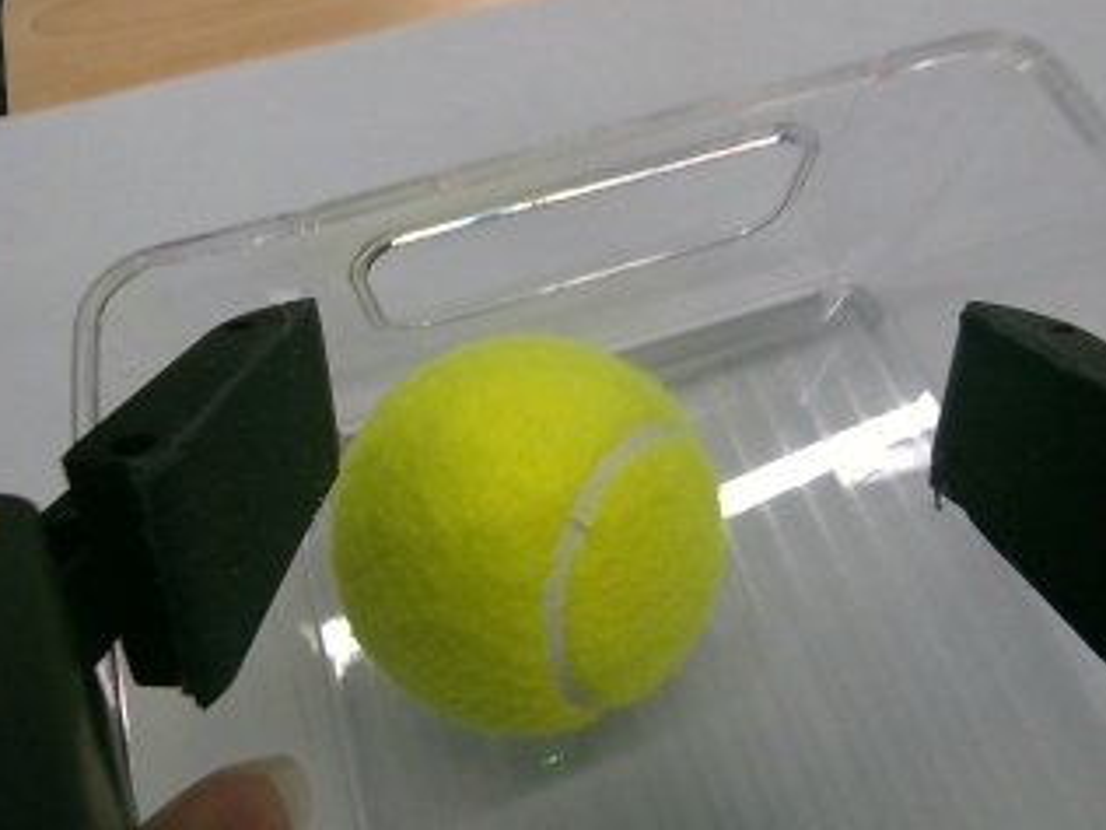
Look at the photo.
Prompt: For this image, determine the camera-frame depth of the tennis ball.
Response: 9.9 centimetres

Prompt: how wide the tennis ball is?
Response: 5.9 centimetres

